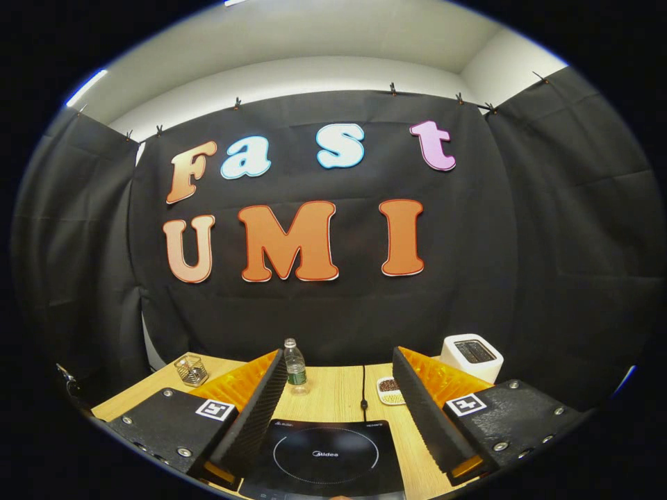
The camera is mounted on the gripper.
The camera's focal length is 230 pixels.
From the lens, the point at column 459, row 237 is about 79.4 centimeters away.
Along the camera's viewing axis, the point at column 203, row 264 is 83.7 centimeters out.
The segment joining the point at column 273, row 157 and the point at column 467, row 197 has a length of 84.6 centimeters.
